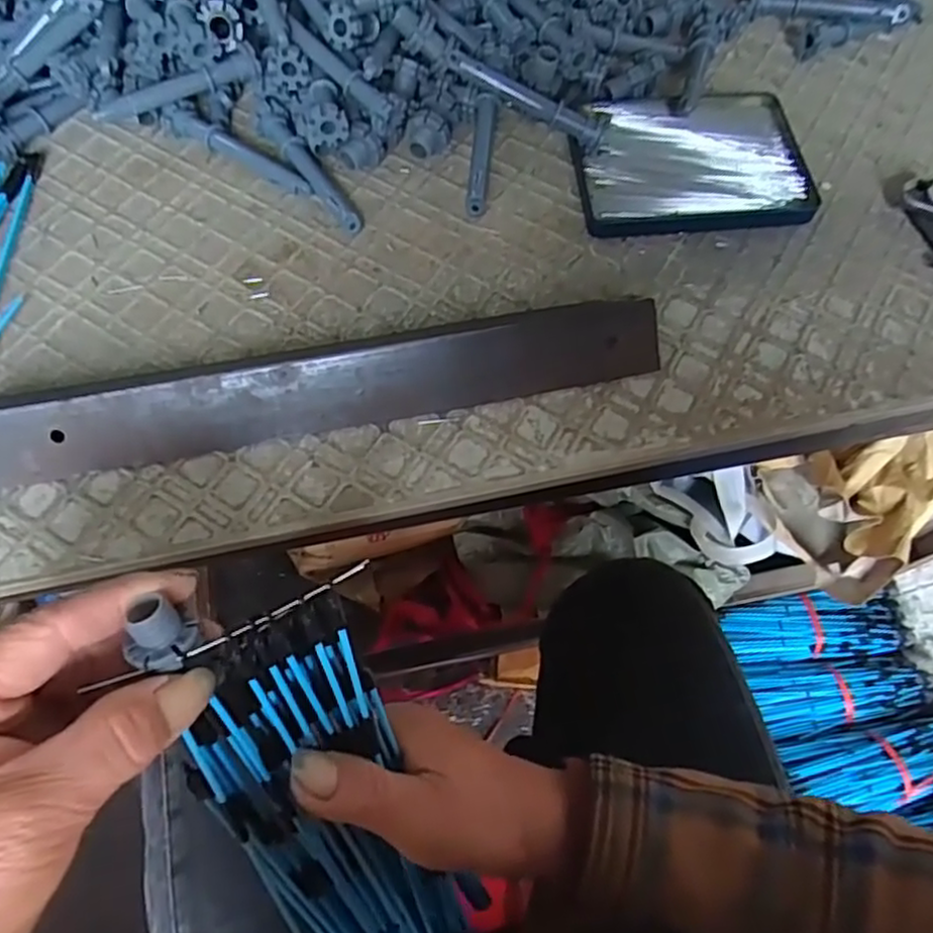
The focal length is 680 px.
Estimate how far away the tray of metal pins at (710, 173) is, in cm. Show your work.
Edges: (576, 179), (805, 161)
Physical size ≈ 13.2 cm
Size in the image = sqrt((805 - 576)^2 + (179 - 161)^2) = 230 px
Depth = focal length * physical size / size in the image = 680 * 13.2 / 230 = 39.0 cm
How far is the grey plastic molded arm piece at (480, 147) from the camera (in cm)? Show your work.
Edges: (488, 92), (475, 218)
Physical size ≈ 7.1 cm
Size in the image = sqrt((488 - 475)^2 + (218 - 92)^2) = 127 px
Depth = focal length * physical size / size in the image = 680 * 7.1 / 127 = 38.0 cm
